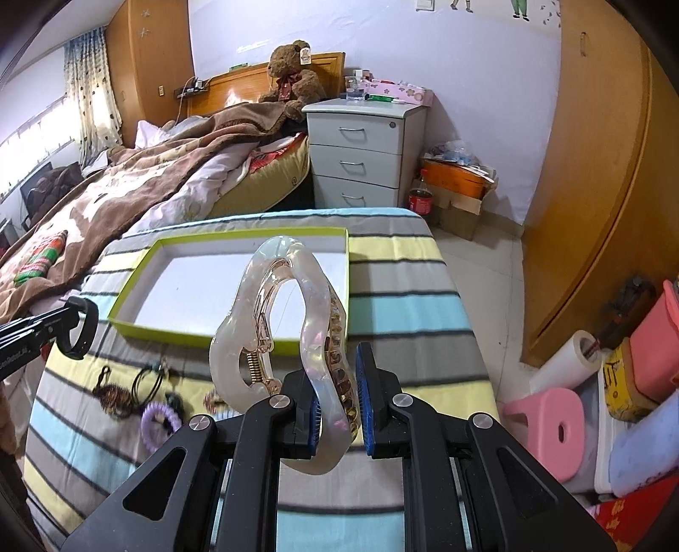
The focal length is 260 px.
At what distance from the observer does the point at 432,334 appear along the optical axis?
234 mm

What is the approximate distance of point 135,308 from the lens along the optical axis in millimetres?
260

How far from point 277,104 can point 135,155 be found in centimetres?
97.2

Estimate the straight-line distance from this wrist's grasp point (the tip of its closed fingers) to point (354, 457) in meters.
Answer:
0.097

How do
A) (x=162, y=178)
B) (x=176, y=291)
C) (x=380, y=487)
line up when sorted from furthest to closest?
(x=162, y=178)
(x=176, y=291)
(x=380, y=487)

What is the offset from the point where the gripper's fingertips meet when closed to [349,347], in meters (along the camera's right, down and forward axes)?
(0.009, 0.019, 0.100)

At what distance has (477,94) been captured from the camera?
2.732ft

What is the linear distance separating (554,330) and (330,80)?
1406 millimetres

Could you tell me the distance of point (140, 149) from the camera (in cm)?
126.3

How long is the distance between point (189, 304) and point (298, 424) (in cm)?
25.5

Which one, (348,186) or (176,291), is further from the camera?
(348,186)

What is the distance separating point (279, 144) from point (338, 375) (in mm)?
1072

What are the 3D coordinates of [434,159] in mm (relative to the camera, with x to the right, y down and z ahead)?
(439, -571, 1035)

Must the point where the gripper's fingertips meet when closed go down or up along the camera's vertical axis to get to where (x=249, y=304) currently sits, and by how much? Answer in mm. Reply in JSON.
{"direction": "up", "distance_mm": 29}

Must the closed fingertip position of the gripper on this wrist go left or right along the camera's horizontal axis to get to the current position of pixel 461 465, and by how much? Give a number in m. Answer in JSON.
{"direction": "right", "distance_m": 0.034}

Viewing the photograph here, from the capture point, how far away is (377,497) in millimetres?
139

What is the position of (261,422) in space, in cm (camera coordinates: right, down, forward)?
(-2.1, 3.8, 6.4)

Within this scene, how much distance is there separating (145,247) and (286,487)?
1.372 feet

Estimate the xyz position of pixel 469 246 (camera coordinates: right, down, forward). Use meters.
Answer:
(0.612, -0.181, 1.101)

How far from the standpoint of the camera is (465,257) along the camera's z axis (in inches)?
41.40

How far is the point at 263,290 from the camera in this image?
10.1 cm

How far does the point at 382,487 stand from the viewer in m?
0.144

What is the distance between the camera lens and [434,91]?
3.013ft

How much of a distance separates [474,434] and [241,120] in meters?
1.210

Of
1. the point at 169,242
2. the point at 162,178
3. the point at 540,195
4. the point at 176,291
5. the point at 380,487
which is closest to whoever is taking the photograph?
the point at 380,487

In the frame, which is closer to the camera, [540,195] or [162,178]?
[162,178]
